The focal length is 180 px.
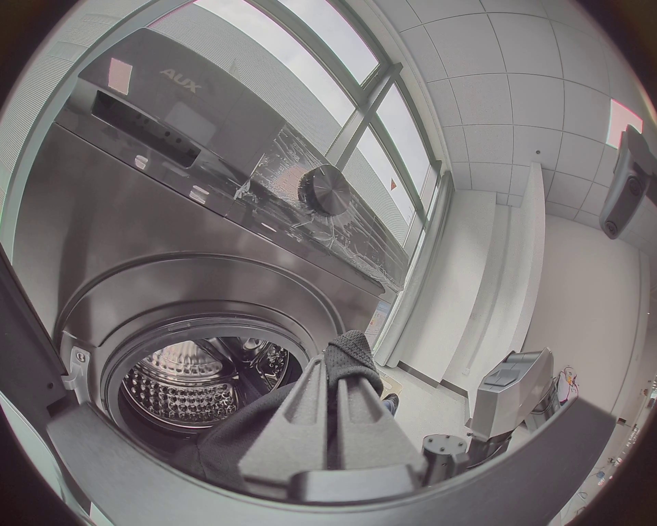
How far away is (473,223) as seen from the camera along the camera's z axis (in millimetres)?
1998

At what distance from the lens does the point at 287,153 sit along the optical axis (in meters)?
0.154

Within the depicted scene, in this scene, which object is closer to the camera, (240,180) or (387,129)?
(240,180)

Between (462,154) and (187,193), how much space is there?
111.62 inches

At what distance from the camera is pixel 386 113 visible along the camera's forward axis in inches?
49.29

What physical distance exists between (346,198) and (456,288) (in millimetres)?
2410

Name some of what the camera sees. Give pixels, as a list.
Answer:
- cloth [349, 357]

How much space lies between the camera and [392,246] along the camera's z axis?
0.326 m

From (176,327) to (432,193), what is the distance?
2.702 metres

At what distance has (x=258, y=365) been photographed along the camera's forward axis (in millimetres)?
513

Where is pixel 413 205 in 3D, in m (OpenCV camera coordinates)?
(1.069, -0.708, 2.042)

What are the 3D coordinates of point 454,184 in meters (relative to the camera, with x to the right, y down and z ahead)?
(2.015, -1.233, 2.309)

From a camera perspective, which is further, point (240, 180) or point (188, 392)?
point (188, 392)

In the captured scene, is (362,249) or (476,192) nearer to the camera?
(362,249)

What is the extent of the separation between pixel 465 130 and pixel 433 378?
3020 millimetres

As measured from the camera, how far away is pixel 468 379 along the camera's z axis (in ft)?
5.505

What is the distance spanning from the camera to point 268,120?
0.134 metres

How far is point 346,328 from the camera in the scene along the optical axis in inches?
11.35
